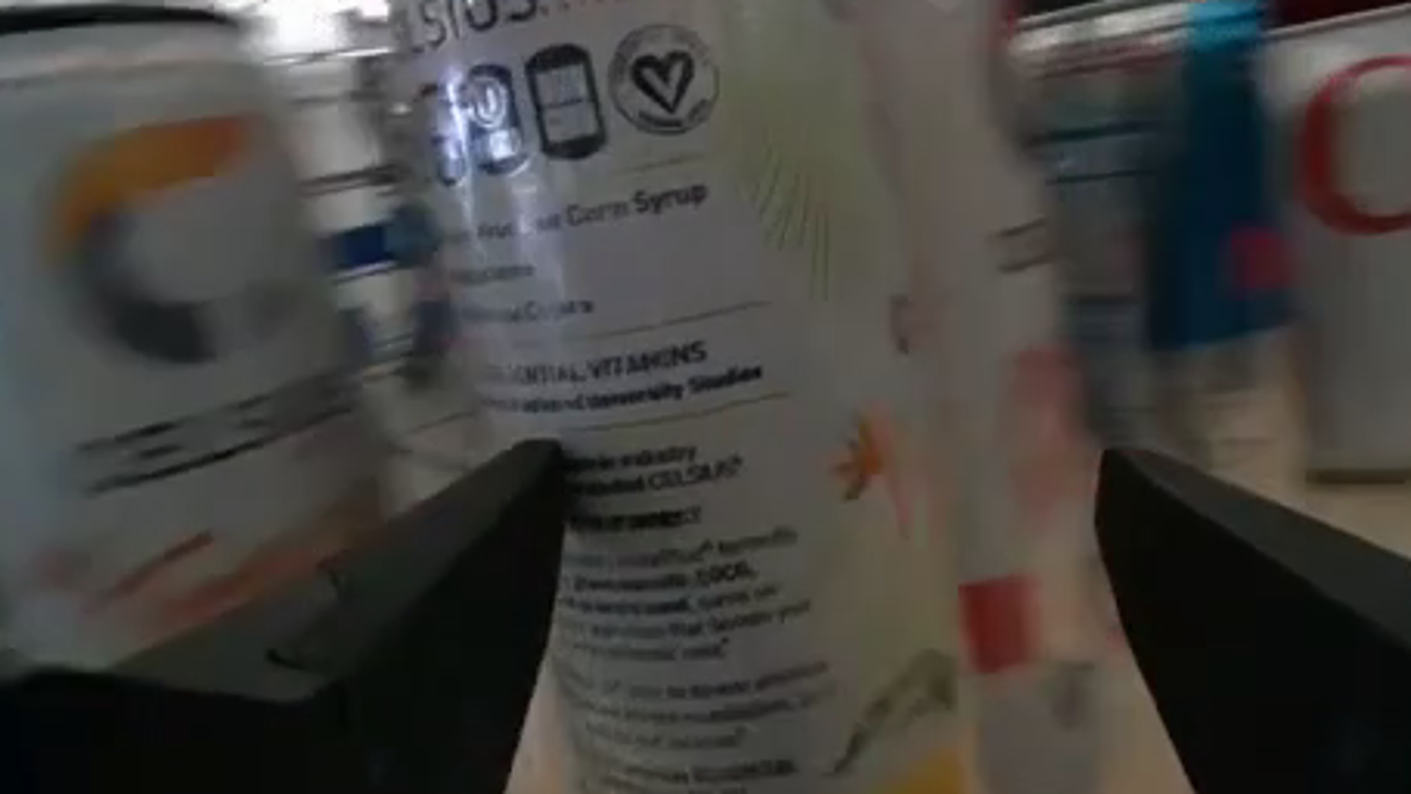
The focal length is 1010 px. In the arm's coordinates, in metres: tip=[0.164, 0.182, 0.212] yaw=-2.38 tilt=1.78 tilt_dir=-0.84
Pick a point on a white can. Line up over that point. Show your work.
White can: at (699, 345)
Going straight down, the gripper lands at: (859, 498)
Error right in the picture ≈ -0.013 m
Error up in the picture ≈ -0.006 m (as if seen from straight overhead; perspective puts the point's pixel above the landing spot)
Picture right, in the arm's axes = (cos(yaw), sin(yaw)) = (cos(-2.38), sin(-2.38)) = (-0.724, -0.690)
Picture up, in the arm's axes = (-sin(yaw), cos(yaw)) = (0.690, -0.724)
Move = error right * picture right + error up * picture up = -0.013 * (-0.724, -0.690) + (-0.006) * (0.690, -0.724) = (0.005, 0.013) m
New position = tip + move = (0.164, 0.182) + (0.005, 0.013) = (0.169, 0.195) m
Distance to move = sqrt(0.005^2 + 0.013^2) = 0.014 m
Lined up already (within 0.02 m)? 0.014 < 0.02, so yes
